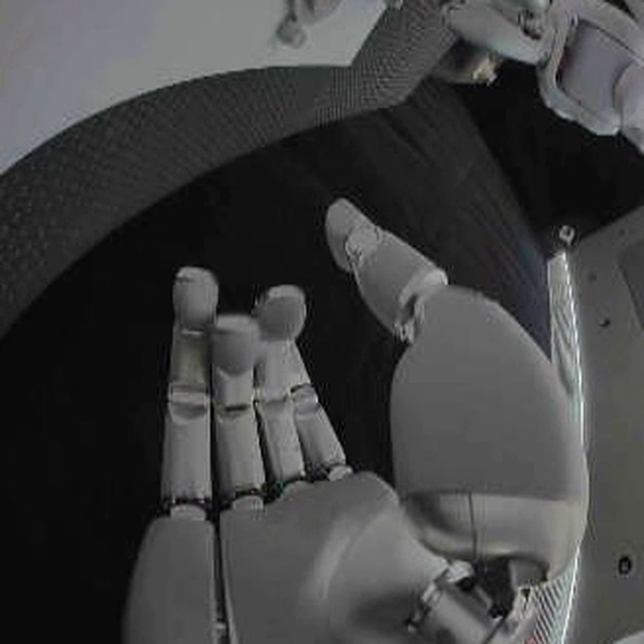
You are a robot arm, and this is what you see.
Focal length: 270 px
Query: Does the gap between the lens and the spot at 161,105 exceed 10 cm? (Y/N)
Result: Y
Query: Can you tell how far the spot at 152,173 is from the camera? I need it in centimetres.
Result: Roughly 21.0 cm from the viewpoint.
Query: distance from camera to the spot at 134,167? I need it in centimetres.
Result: It's roughly 18.5 cm from the lens.
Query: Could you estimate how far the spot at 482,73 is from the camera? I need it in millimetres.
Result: Roughly 1206 mm.
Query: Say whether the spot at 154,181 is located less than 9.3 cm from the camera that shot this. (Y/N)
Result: N
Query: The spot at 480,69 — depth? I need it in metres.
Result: Close to 1.162 m.
